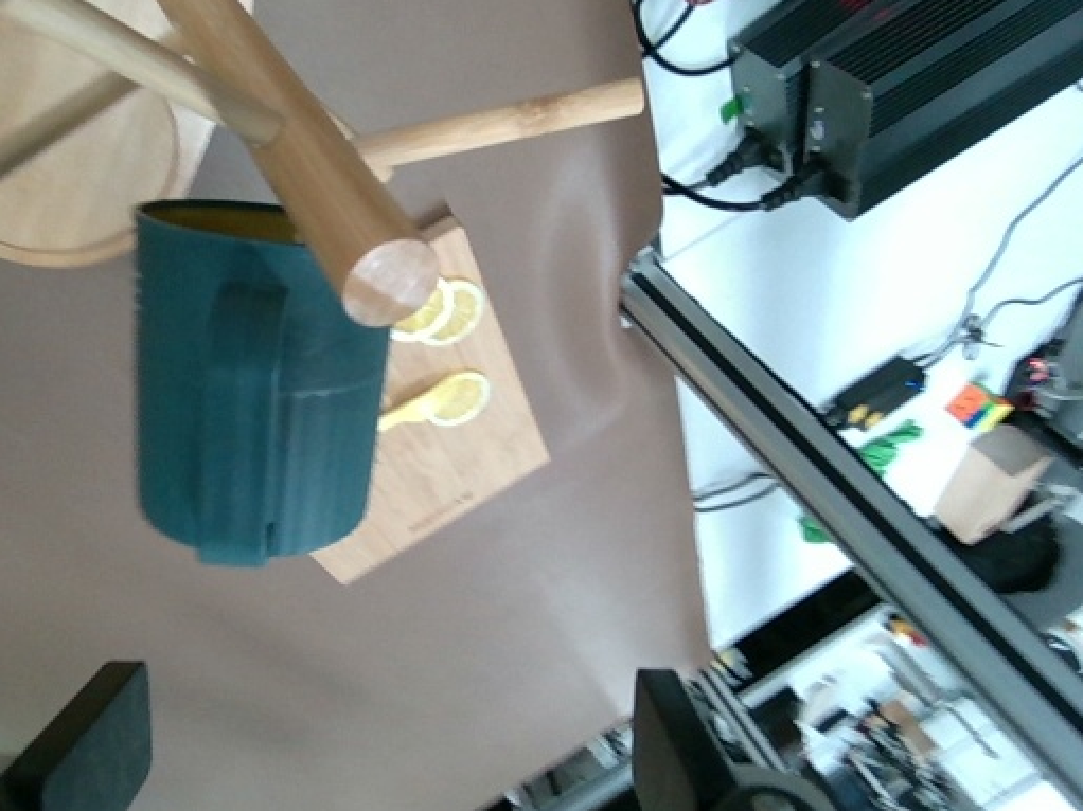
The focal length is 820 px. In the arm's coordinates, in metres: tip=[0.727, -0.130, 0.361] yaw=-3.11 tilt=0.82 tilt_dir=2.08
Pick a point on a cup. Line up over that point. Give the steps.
Cup: at (257, 373)
Spot straight below the gripper: (268, 449)
Gap right in the picture: about 0.003 m
Gap up in the picture: about 0.024 m
Picture right, in the arm's axes = (cos(yaw), sin(yaw)) = (cos(-3.11), sin(-3.11)) = (-1.000, -0.032)
Picture up, in the arm's axes = (-sin(yaw), cos(yaw)) = (0.032, -1.000)
Move = gap right * picture right + gap up * picture up = 0.003 * (-1.000, -0.032) + 0.024 * (0.032, -1.000) = (-0.002, -0.024) m
Target = tip + move = (0.727, -0.130) + (-0.002, -0.024) = (0.725, -0.154) m
Length of the move = sqrt((-0.002)^2 + (-0.024)^2) = 0.024 m
Lined up before moving (within 0.02 m)? 0.024 >= 0.02, so no
